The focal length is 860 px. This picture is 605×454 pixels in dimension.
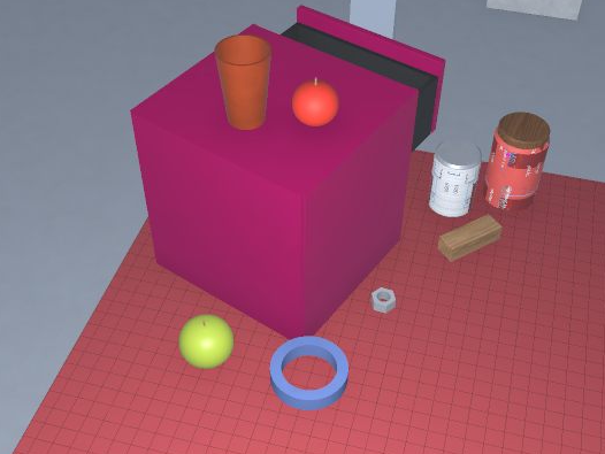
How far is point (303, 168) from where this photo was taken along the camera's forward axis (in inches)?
41.28

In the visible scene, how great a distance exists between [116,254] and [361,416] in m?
1.517

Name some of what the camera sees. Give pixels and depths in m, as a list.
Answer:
- cup [244, 78]: 1.037 m
- nut [382, 305]: 1.247 m
- block [469, 237]: 1.329 m
- jar [517, 161]: 1.335 m

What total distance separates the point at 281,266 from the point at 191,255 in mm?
183

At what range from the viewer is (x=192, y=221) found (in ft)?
3.905

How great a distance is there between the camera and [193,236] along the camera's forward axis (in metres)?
1.212

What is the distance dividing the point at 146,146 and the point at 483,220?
0.545 metres

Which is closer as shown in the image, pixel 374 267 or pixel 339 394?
pixel 339 394

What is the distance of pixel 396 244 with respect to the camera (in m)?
1.359

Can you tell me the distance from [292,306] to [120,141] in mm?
1853

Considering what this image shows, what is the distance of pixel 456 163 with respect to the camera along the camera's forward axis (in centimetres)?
133.0

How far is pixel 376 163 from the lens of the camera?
3.776 feet

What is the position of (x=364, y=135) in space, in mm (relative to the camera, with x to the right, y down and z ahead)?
(78, -117, 1095)

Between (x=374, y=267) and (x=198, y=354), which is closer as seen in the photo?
(x=198, y=354)

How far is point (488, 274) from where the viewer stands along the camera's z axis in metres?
1.314

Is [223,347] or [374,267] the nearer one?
[223,347]

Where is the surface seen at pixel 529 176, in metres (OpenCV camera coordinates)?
(0.359, -0.080, 1.357)

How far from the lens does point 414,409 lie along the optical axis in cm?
113.7
